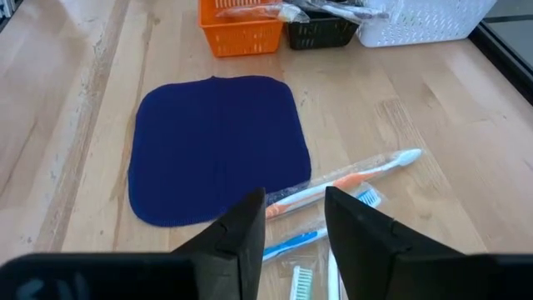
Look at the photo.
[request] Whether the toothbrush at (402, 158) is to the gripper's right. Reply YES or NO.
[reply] YES
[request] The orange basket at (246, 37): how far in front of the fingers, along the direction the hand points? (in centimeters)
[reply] 28.9 cm
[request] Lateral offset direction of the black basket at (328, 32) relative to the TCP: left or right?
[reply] right
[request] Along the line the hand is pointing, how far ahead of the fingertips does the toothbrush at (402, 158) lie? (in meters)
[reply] 0.164 m
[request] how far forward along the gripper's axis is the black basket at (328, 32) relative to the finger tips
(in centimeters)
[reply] 30.4 cm
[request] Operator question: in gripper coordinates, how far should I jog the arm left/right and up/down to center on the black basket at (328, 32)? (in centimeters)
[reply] right: 7.2 cm, up: 7.9 cm
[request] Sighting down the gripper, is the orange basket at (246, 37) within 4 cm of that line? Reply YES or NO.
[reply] NO
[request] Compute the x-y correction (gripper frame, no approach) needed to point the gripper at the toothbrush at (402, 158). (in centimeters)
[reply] right: 13.0 cm, down: 5.0 cm
